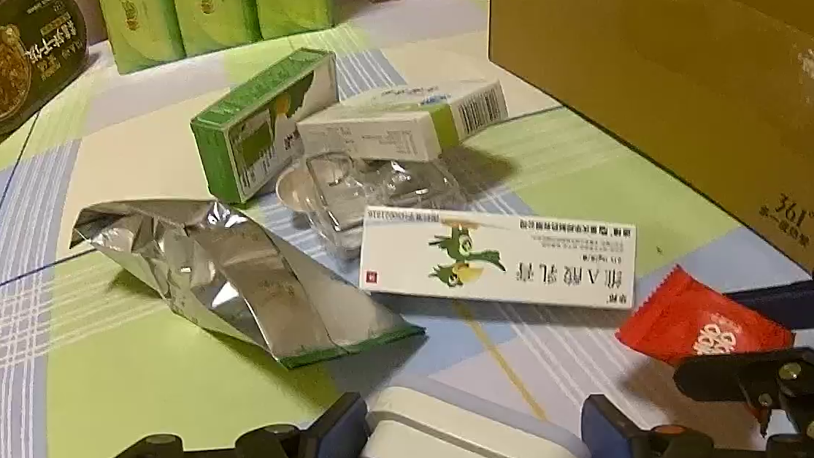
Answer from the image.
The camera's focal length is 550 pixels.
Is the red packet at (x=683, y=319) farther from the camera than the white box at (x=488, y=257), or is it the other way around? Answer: white box
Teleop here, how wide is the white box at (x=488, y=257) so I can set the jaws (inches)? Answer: 1.5
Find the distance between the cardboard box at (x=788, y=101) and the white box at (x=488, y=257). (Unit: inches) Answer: 7.2
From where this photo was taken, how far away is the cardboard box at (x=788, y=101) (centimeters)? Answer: 24.8
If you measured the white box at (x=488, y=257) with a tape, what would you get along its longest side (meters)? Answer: 0.123
